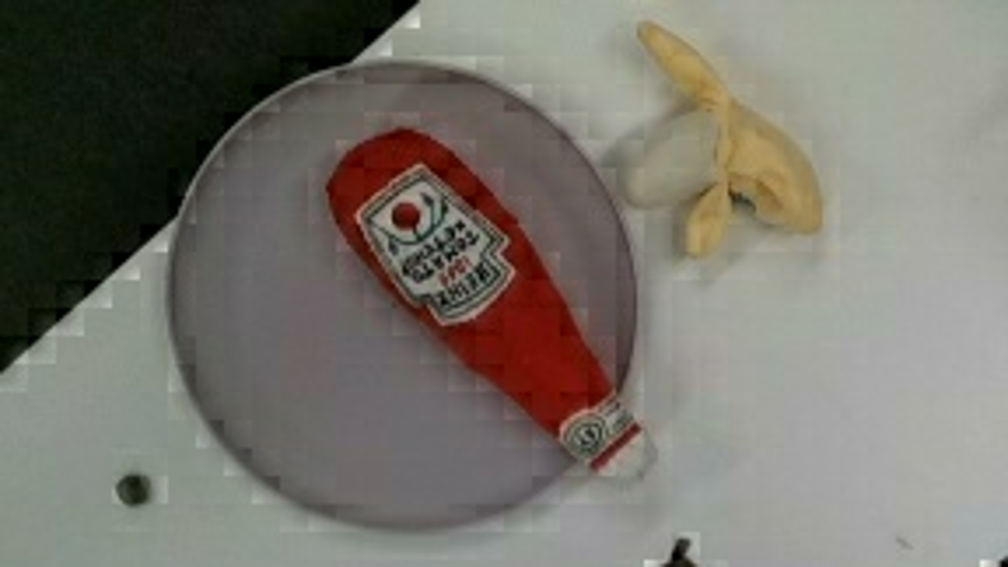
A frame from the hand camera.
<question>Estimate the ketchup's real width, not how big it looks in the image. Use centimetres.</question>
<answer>6.2 cm.</answer>
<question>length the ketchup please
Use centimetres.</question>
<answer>21.8 cm.</answer>
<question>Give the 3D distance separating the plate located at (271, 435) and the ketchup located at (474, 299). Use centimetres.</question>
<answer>13.4 cm.</answer>
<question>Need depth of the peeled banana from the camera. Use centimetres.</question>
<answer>55.5 cm.</answer>
